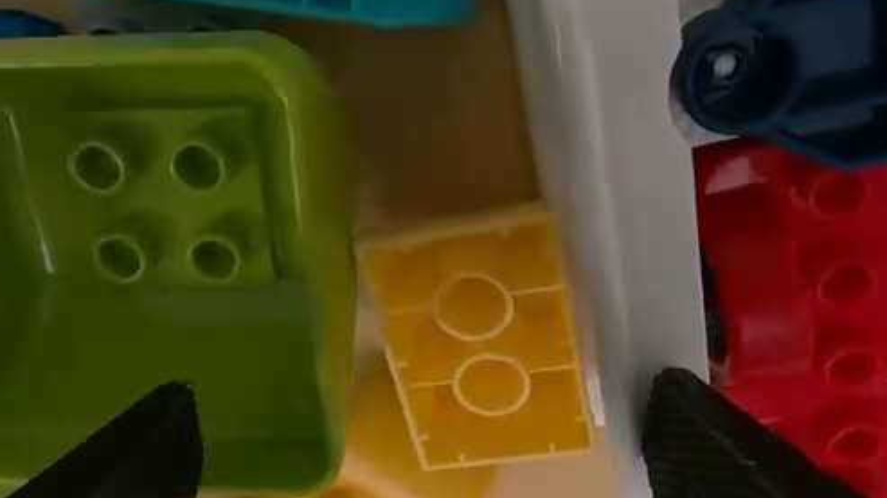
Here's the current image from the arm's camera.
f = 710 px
- To centre the red block at (844, 270) by trimming the frame, which side should I trim, left or right?
a: right
b: left
- b
- A vertical partition drawn in the image halfway between the yellow block at (472, 297) and the red block at (844, 270) splits the picture in two. Which part holds the yellow block at (472, 297): left or right?
a: left
b: right
- a
